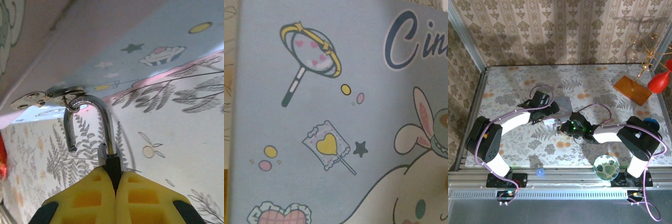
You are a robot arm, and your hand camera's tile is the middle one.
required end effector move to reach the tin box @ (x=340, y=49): Left: 0 centimetres, up: 6 centimetres, forward: 0 centimetres.
